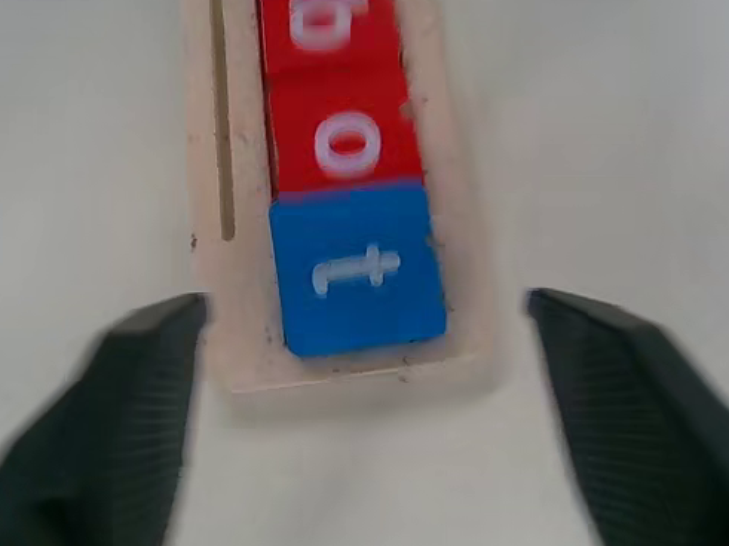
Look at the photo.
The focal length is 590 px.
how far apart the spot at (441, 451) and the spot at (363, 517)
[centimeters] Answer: Around 2.1 centimeters
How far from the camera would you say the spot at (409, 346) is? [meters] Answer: Around 0.116 meters
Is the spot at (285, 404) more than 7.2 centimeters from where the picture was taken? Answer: Yes
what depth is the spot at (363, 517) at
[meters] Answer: Around 0.122 meters
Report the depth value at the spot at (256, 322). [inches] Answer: Around 4.8 inches
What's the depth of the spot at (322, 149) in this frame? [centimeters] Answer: Around 12.5 centimeters
